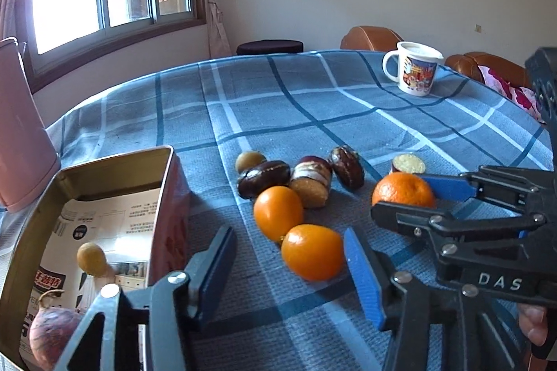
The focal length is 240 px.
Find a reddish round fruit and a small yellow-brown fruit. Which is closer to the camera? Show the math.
Reddish round fruit: pixel (277, 210), depth ≈ 15.7 cm
Small yellow-brown fruit: pixel (95, 268), depth ≈ 12.2 cm
Comparison: 12.2 < 15.7
Closer: small yellow-brown fruit
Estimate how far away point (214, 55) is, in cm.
210.8
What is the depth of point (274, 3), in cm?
198.4
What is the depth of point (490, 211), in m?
0.176
